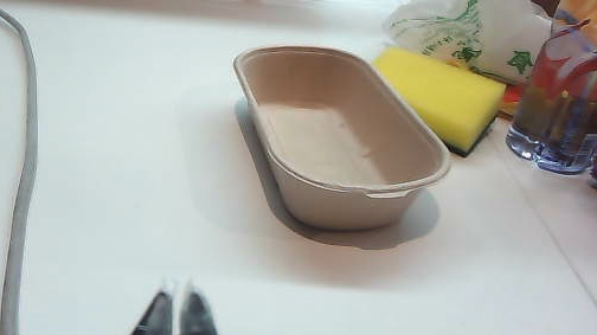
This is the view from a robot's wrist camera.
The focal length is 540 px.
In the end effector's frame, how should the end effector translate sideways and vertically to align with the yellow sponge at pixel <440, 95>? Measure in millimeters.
right: 183mm, down: 95mm
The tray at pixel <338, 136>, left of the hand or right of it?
right
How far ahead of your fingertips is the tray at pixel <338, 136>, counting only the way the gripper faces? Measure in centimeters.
~29.5cm
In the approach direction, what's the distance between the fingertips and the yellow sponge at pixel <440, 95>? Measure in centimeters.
~31.1cm
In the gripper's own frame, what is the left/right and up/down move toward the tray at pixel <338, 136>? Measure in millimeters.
right: 100mm, down: 124mm
